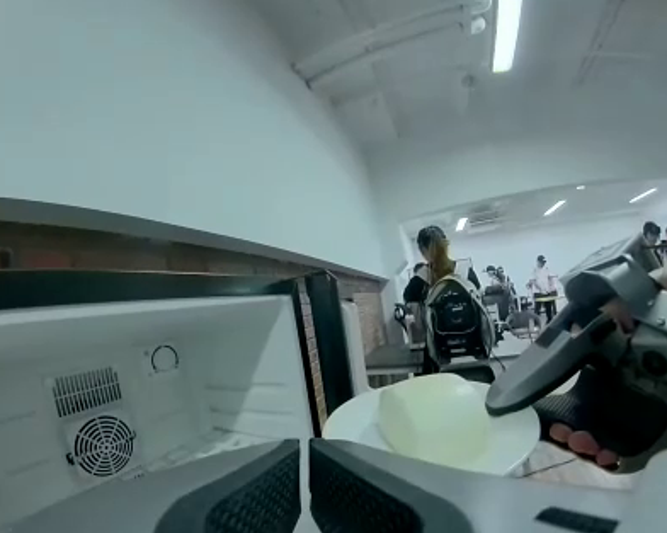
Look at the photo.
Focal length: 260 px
camera distance the surface at (138, 320) minus the plate at (511, 436): 3 cm
the surface at (89, 438) camera distance: 18 cm
dist the surface at (514, 269) to the plate at (511, 436): 523 cm
the surface at (514, 269) range from camera: 428 cm
